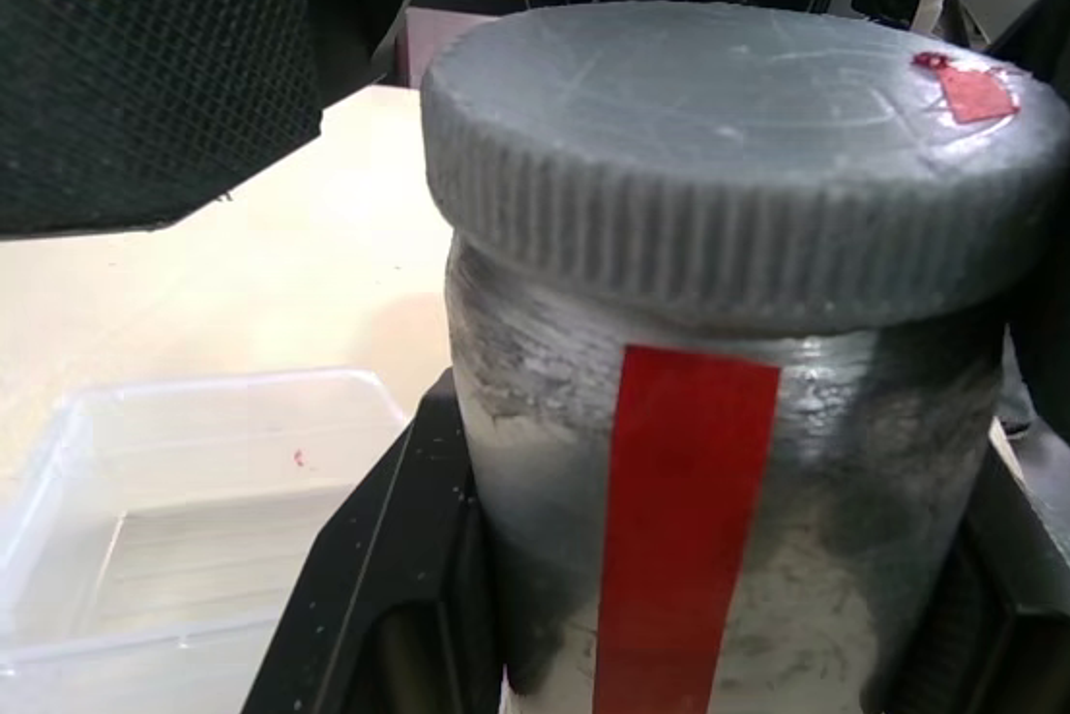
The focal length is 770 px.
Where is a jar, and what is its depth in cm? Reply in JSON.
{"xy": [728, 575], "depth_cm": 5.7}
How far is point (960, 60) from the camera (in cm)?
6.4
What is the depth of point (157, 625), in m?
0.23
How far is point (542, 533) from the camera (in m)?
0.06
